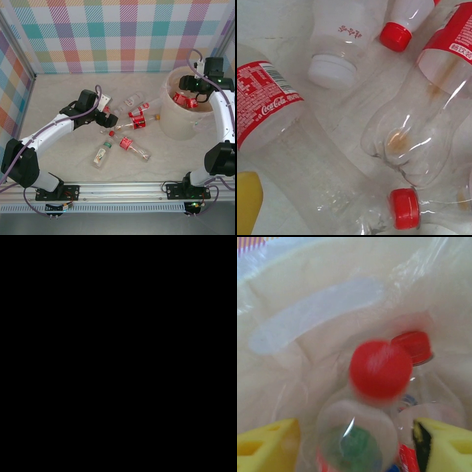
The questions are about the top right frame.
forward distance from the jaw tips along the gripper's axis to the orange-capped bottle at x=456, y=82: 5.1 inches
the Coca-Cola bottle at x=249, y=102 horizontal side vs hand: left
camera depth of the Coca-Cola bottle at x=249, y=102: 7.0 inches
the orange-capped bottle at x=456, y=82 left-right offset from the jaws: right: 2.3 inches
